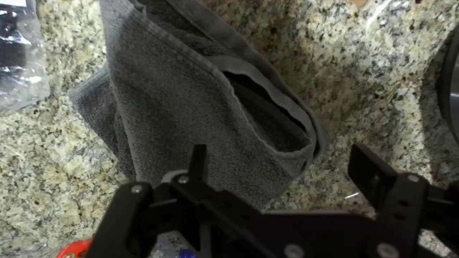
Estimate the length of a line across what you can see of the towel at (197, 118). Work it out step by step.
Real span ~ 22.6 cm
Endpoints: (103, 26), (276, 196)
Span in the image = sqrt((276 - 103)**2 + (196 - 26)**2) = 243 px
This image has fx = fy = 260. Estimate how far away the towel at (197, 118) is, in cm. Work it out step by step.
Distance = focal length * real span / span in the image = 260 * 22.6 / 243 = 24.2 cm
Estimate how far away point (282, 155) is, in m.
0.22
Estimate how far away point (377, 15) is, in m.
0.26
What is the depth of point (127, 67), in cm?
22.5
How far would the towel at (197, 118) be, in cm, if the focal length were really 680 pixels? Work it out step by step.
Distance = focal length * real span / span in the image = 680 * 22.6 / 243 = 63.2 cm
